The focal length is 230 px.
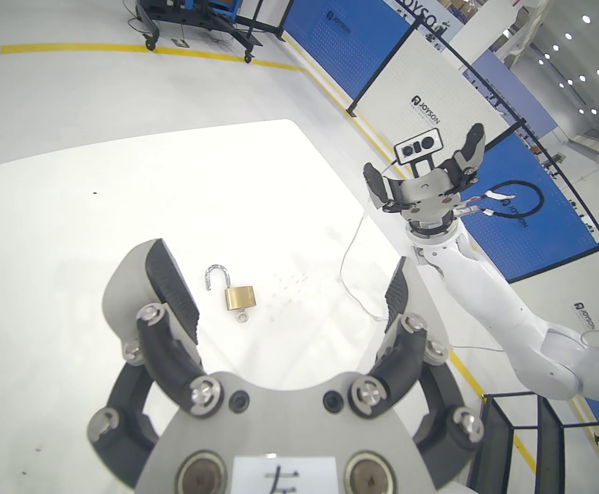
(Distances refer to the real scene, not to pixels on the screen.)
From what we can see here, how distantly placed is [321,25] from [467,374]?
12.374ft

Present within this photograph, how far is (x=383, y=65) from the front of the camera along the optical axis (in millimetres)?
2293

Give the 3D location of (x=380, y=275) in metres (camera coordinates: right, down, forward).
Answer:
(0.239, 0.076, 0.596)

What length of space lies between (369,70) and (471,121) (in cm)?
119.1

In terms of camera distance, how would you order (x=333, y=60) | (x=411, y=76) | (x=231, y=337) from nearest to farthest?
1. (x=231, y=337)
2. (x=411, y=76)
3. (x=333, y=60)

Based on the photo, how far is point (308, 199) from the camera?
56.7 cm

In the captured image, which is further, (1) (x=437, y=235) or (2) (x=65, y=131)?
(2) (x=65, y=131)

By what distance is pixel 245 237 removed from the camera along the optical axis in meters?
0.42

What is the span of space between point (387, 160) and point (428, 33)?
1.37 metres

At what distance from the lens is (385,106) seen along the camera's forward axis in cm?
247.5

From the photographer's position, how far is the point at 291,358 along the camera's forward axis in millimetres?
369

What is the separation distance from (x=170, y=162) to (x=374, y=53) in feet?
9.54

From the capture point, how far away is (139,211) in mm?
341

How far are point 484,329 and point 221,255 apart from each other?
270.9 cm

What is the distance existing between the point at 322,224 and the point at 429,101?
2.58 metres

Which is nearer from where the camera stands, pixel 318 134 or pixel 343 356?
pixel 343 356

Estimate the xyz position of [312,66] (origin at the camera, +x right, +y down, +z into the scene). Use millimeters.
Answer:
(275, -2279, 2731)

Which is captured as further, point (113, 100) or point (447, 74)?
point (447, 74)

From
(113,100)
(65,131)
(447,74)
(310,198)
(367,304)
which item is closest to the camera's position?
(367,304)

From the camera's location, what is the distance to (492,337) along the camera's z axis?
2063mm

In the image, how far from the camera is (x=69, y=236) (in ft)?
0.92

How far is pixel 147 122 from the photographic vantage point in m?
1.26

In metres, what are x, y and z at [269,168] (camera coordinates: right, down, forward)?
(-0.052, -0.191, 0.540)
